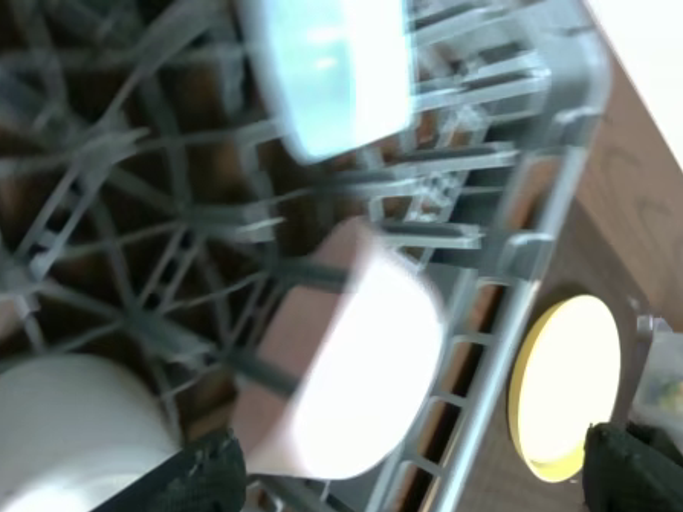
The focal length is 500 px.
Prompt: Still short of the white bowl at pixel (329, 45) after the jaws advance 5.7 centimeters straight ahead? (yes/no)
Response: Yes.

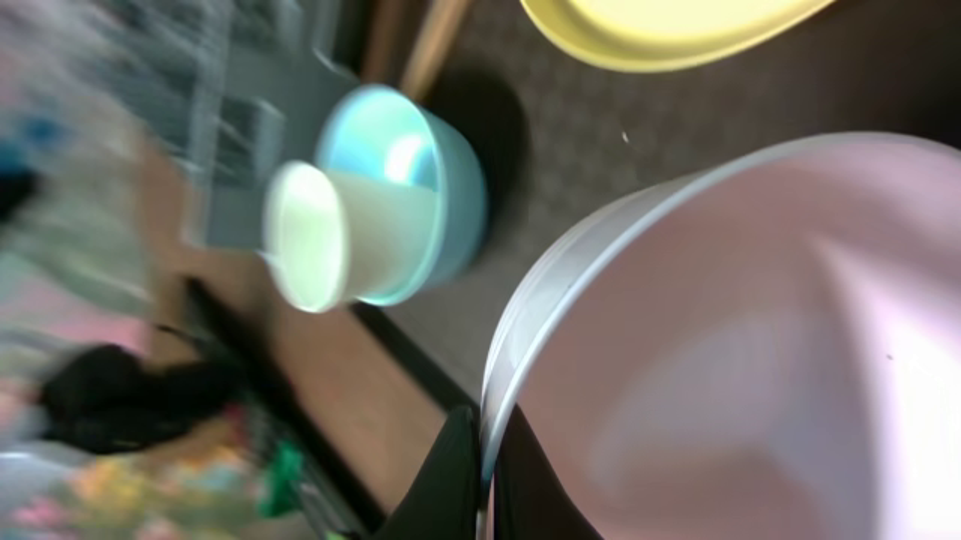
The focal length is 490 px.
Prompt: Still short of the light blue bowl at pixel (388, 143) after the jaws advance 38 centimeters straight ahead? (yes/no)
Response: No.

